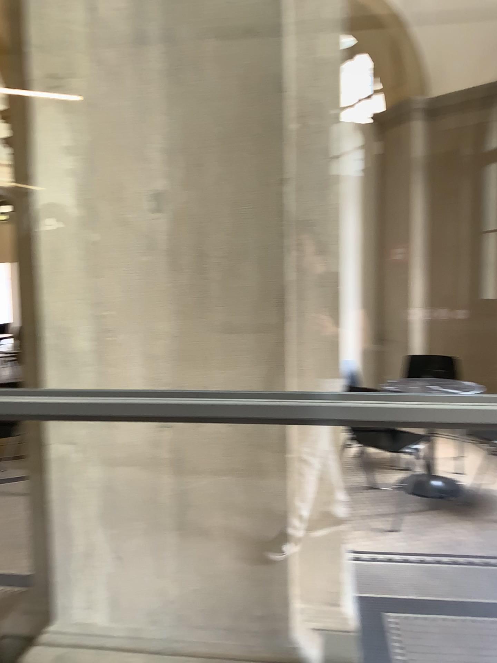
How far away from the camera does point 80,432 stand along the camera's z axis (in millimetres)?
1874

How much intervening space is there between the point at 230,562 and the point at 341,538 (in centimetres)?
42

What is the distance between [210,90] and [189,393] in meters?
0.96

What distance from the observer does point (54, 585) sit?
1968mm

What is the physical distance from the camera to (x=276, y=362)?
69.7 inches

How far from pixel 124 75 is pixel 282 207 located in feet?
2.14

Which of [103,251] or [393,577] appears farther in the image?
[393,577]

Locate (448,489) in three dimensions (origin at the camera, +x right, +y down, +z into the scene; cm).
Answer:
(134, 108, 372)

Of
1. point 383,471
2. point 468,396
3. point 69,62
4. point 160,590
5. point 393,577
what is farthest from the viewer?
point 383,471

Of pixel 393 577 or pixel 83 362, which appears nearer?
pixel 83 362

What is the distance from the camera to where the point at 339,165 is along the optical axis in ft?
6.09

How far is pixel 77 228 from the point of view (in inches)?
71.1

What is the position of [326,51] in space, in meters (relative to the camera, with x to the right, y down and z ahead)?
(0.26, -0.93, 1.84)

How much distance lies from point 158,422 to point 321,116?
1.14 m

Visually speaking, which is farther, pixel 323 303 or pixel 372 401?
pixel 323 303

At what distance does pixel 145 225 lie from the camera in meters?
1.78

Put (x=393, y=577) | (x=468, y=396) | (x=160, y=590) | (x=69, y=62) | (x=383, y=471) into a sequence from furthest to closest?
(x=383, y=471)
(x=393, y=577)
(x=160, y=590)
(x=69, y=62)
(x=468, y=396)

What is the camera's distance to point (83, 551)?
190 centimetres

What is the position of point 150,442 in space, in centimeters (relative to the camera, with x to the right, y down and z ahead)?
(-33, 38, 184)

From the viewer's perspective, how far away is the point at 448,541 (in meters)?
3.03

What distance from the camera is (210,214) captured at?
5.73 feet

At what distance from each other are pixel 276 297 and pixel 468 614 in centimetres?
172

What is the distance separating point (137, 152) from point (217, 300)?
1.76ft
